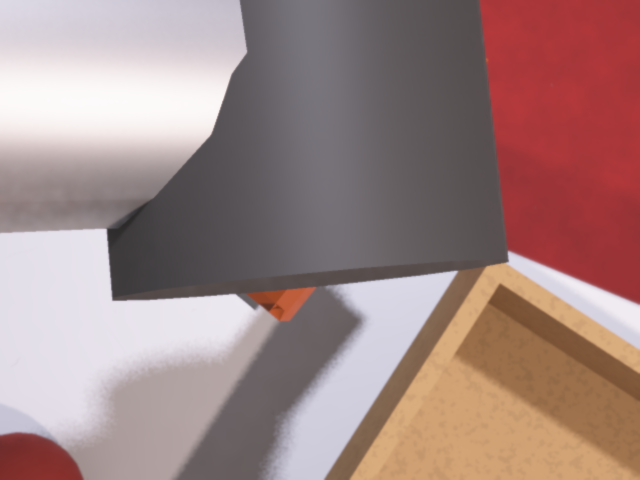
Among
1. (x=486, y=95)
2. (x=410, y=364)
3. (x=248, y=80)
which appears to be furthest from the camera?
(x=410, y=364)

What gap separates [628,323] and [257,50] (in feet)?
1.65

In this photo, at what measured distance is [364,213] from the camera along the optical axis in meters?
0.17

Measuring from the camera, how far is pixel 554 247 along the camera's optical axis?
142.8cm

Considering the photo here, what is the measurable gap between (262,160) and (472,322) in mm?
348

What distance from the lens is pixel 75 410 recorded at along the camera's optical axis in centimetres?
61.9

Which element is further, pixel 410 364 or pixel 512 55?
pixel 512 55

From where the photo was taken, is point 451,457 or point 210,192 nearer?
point 210,192

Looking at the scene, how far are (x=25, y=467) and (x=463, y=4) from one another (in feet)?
1.45

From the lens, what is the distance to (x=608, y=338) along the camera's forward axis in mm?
503

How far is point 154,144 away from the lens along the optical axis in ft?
0.56

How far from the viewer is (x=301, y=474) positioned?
24.24 inches

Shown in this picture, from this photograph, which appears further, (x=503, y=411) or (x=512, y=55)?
(x=512, y=55)

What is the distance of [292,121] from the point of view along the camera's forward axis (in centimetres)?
17.3

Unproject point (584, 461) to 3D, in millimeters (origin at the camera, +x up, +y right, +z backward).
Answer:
(-140, 167, -613)

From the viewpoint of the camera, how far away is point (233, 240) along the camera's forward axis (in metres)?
0.17

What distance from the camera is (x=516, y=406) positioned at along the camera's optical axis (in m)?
0.62

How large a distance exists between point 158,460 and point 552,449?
0.25 m

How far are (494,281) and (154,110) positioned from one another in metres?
0.36

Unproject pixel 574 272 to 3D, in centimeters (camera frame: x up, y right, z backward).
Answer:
(-4.8, 37.4, -142.5)

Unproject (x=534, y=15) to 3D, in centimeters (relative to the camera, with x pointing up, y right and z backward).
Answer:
(33.7, 32.2, -145.5)

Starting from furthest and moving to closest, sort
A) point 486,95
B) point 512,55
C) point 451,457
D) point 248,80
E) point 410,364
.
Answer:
point 512,55, point 451,457, point 410,364, point 486,95, point 248,80

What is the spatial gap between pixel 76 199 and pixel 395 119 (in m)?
0.06
